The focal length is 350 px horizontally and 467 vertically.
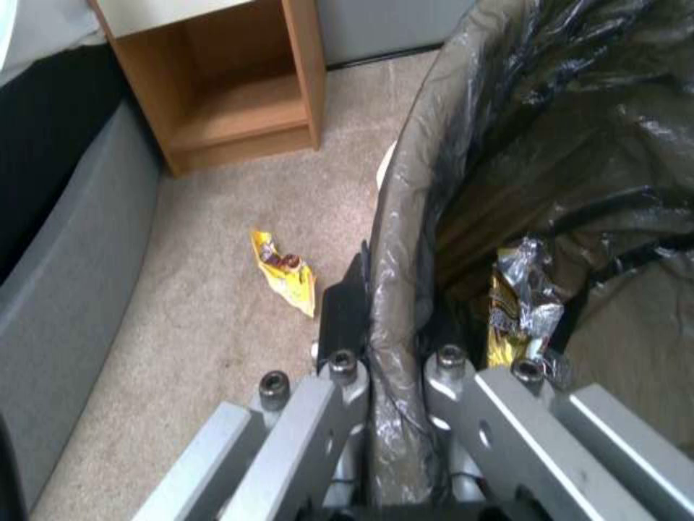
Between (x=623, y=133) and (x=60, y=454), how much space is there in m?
0.76

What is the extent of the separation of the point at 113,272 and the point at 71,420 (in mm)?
206

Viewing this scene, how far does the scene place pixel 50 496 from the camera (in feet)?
1.73

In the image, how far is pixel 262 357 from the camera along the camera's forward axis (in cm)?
59.1

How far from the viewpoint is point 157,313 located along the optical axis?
68.1cm

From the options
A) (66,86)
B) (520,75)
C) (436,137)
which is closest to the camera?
(436,137)

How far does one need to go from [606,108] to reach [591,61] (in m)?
0.02

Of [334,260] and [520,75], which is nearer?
[520,75]

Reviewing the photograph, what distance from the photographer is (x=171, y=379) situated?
600 mm

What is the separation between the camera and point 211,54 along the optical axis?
39.69 inches

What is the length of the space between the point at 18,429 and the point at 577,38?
0.72 m

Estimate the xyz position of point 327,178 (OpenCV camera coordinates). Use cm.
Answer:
(-4.1, -14.3, 79.2)

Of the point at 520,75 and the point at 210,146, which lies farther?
the point at 210,146

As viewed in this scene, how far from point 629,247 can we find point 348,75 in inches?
36.16

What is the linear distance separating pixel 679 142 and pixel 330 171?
0.68 metres

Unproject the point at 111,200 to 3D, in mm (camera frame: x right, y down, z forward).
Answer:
(-462, -93, 693)

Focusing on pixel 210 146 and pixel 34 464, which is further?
pixel 210 146

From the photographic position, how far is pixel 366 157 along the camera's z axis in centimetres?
80.9

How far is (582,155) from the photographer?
7.18 inches

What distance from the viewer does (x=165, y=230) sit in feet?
2.62

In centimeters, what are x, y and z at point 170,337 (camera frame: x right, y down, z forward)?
(-32.0, 10.1, 64.6)

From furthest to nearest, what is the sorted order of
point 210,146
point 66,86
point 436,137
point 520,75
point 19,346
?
point 210,146
point 66,86
point 19,346
point 520,75
point 436,137

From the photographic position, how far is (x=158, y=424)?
56.1 cm
